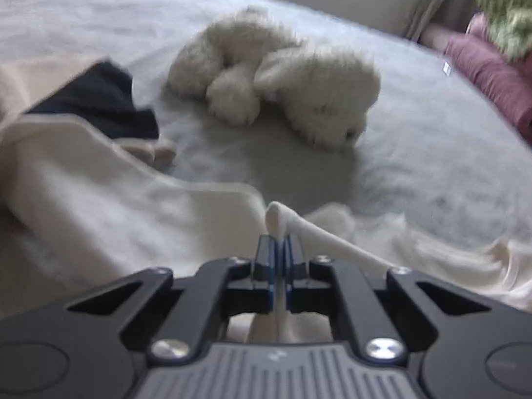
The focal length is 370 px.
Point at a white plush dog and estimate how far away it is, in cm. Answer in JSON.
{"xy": [244, 58], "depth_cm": 46.8}
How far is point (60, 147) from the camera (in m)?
0.215
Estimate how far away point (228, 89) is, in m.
0.416
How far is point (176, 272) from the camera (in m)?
0.212
